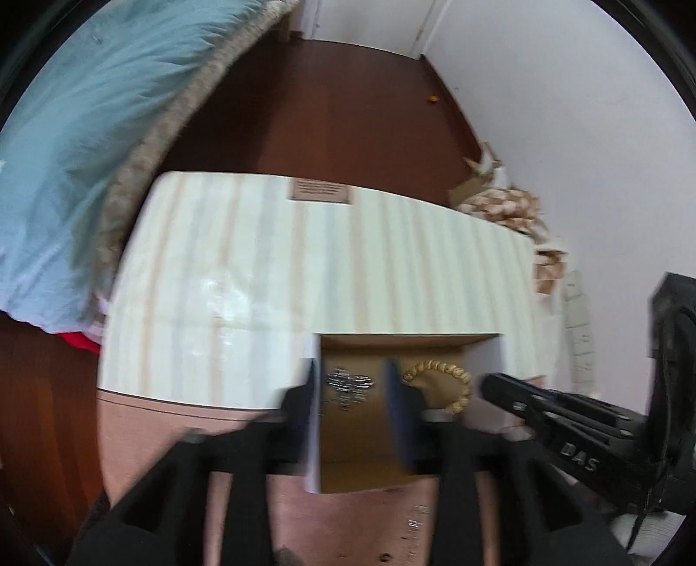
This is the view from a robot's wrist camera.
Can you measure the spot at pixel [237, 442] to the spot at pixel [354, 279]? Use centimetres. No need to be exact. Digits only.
23
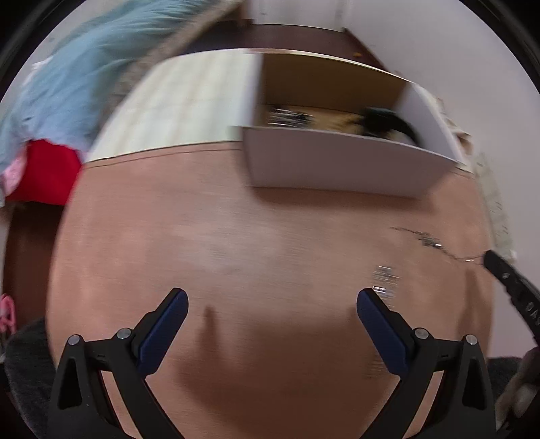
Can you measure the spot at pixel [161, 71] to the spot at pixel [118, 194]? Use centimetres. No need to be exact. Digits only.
27
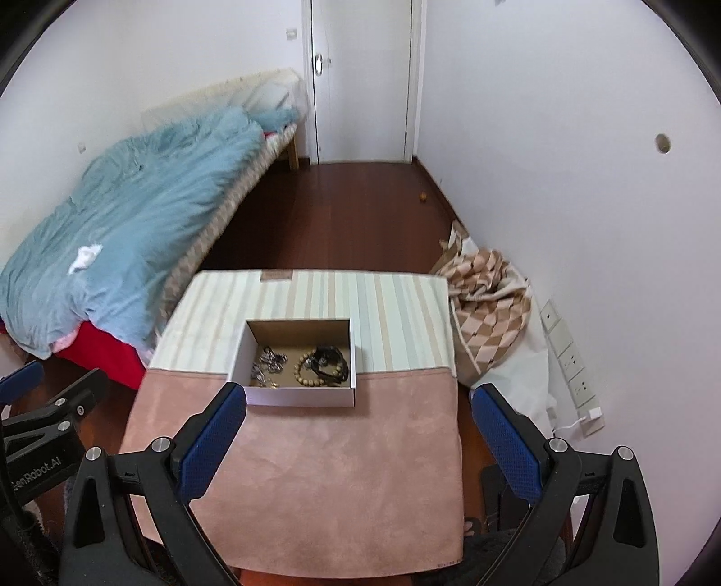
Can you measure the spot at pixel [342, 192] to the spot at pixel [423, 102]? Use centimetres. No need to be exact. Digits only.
109
